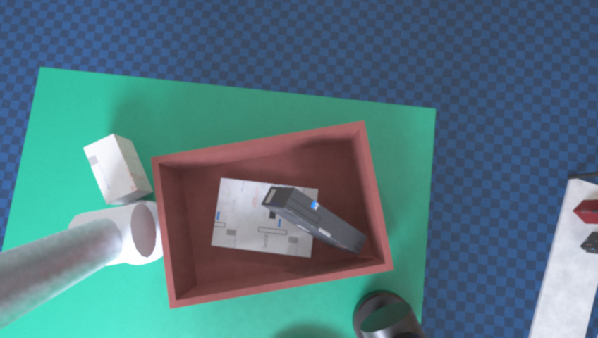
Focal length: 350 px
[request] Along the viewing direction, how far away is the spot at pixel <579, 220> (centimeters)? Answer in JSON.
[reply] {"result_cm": 150.7}
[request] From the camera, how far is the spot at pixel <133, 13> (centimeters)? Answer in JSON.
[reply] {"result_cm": 166.4}
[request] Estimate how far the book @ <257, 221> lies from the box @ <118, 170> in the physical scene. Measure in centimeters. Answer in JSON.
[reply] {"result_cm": 28.0}
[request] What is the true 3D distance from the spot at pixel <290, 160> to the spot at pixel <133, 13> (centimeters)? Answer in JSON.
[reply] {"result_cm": 142.2}
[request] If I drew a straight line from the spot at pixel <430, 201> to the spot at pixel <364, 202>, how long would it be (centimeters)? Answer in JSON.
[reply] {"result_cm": 97.6}
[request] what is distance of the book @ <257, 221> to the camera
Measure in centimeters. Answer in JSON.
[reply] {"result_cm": 69.1}
